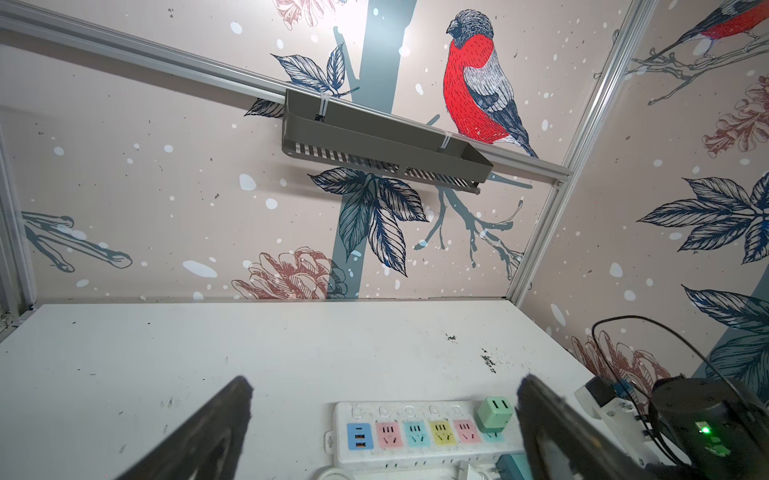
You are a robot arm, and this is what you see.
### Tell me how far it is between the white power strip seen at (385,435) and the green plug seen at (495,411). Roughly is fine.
17 centimeters

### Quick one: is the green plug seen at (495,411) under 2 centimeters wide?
no

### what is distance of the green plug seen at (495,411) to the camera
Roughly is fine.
40 centimeters

